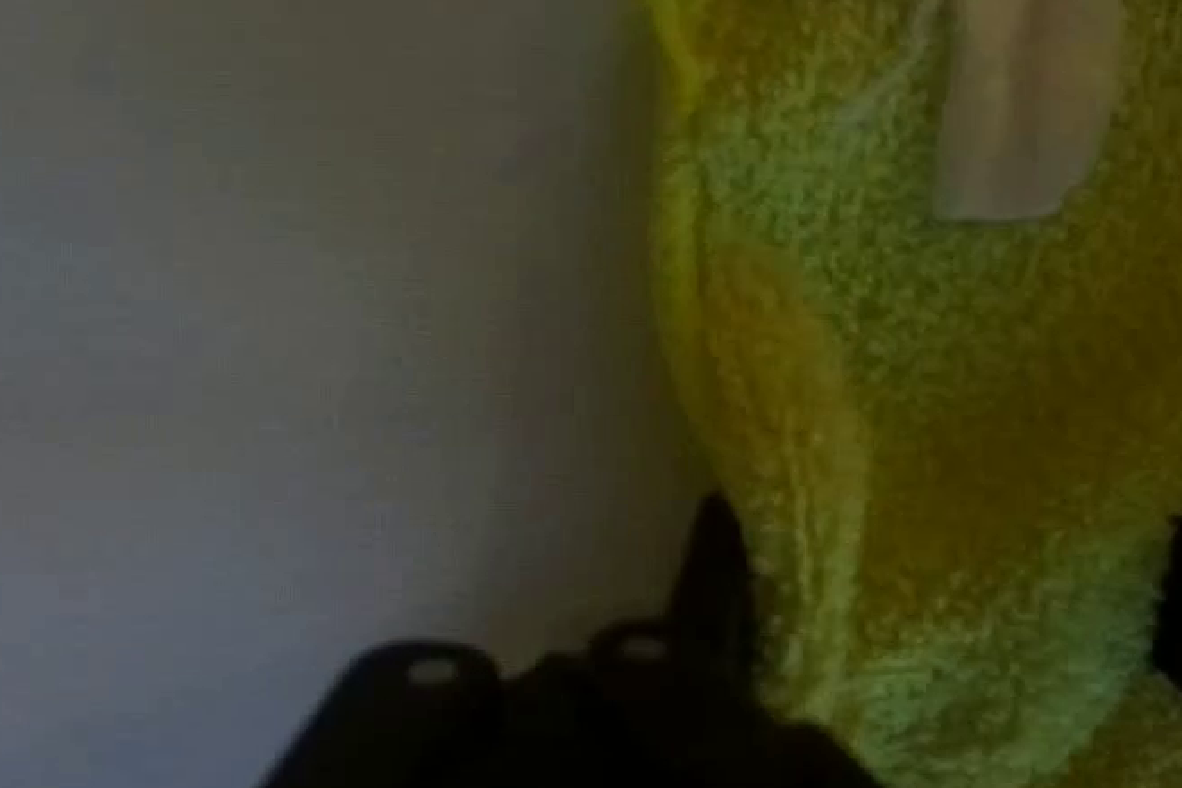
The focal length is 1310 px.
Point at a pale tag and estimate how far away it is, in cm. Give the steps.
Pixel: (1030, 50)
Edges: (951, 48), (1123, 53)
Apparent size = √((1123 - 951)² + (53 - 48)²) = 172 px
True size ≈ 2.1 cm
Depth = focal length × true size / apparent size = 1310 × 2.1 / 172 = 16.0 cm
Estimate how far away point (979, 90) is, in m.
0.160
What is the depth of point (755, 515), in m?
0.160
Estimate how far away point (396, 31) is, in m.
0.159
